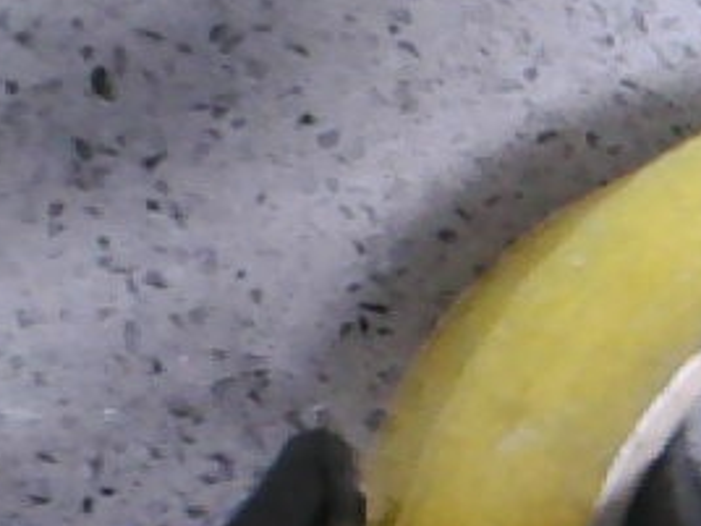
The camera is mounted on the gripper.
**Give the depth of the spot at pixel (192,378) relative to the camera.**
roughly 5.8 in

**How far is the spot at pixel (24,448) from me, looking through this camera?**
roughly 5.8 in

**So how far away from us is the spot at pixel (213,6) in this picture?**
roughly 6.0 in

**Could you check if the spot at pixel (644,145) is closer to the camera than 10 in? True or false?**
true

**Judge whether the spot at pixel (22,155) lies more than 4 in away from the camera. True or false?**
true

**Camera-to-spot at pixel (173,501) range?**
roughly 5.8 in

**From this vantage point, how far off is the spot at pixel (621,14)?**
roughly 6.1 in

